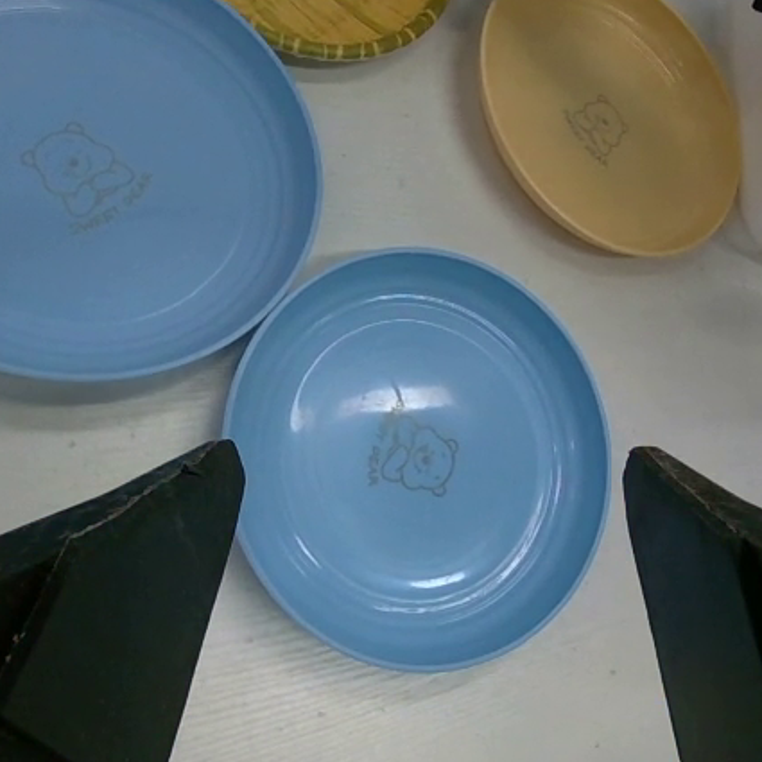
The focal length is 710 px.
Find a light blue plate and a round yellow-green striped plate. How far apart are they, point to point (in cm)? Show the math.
Light blue plate: at (415, 418), depth ≈ 35.4 cm
Round yellow-green striped plate: at (327, 2), depth ≈ 37.4 cm
Difference in the image plane ≈ 22.6 cm
Depth difference = 37.4 − 35.4 = 2.0 cm
Total distance = √(difference in the image plane² + depth difference²) = √(22.6² + 2.0²) = 22.7 cm
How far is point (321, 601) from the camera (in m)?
0.309
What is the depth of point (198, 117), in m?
0.333
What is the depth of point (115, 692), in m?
0.098
